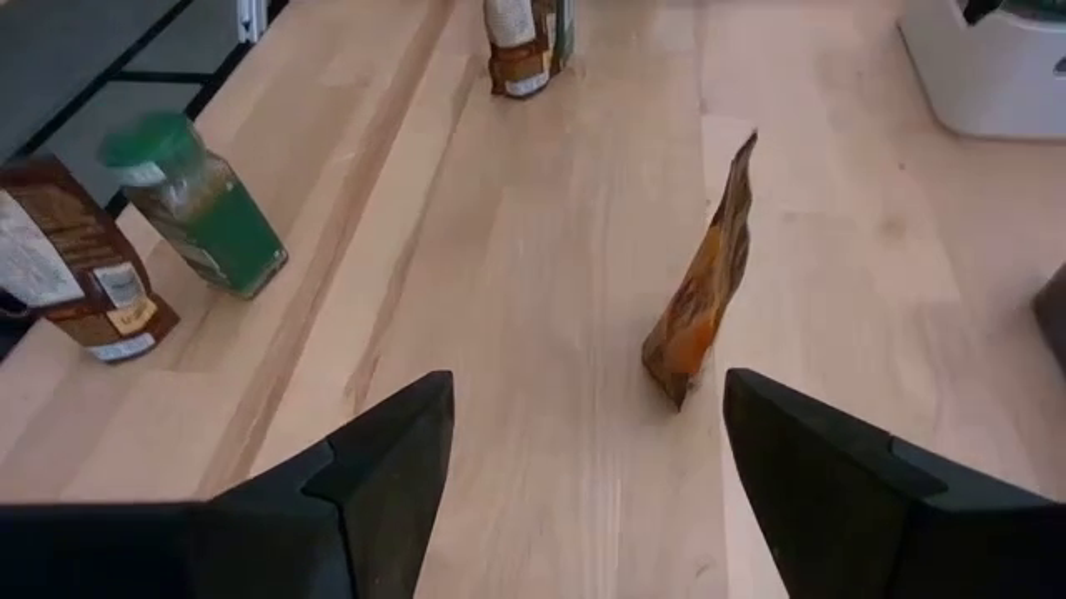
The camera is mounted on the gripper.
[request] Depth to the orange-brown packet at column 683, row 335, please.
[reply] Roughly 23.8cm.
[request] Give me the range from the camera to the green-lidded jar at column 184, row 188.
[reply] Roughly 27.3cm.
[request] Is the width of the green-lidded jar at column 184, row 188 above 7cm? Return a boolean.
[reply] False
